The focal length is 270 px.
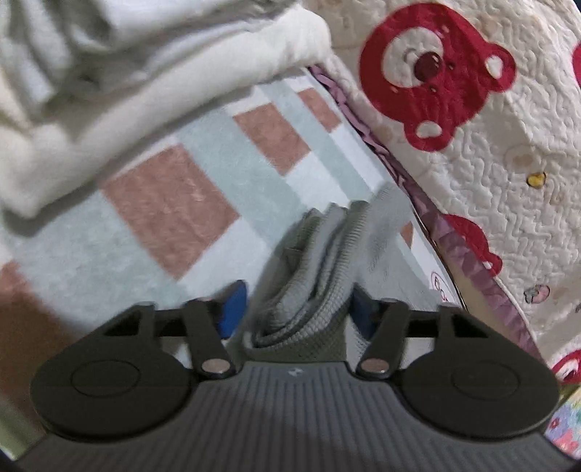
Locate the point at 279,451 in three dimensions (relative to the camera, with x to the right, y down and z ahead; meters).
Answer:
(-0.003, 0.042, 0.036)

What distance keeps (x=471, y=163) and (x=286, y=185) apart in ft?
1.112

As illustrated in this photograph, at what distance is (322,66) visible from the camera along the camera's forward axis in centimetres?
38.7

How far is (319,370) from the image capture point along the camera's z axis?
0.202 feet

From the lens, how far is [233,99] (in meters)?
0.227

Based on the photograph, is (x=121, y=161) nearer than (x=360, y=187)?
Yes

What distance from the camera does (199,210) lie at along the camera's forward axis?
0.537 ft

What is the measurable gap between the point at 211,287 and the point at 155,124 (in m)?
0.097

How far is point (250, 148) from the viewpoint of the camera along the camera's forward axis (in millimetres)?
218

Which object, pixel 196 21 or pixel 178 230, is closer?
pixel 196 21

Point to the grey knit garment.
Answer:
(320, 261)

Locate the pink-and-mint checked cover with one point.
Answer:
(163, 203)

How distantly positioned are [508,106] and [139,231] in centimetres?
48.1

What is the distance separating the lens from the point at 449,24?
27.0 cm

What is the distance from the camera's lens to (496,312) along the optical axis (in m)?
0.477

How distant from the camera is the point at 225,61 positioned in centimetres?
14.9

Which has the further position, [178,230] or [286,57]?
[286,57]

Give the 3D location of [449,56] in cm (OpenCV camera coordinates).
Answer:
(23.3, -25.1, 29.7)

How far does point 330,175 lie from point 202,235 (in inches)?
6.81
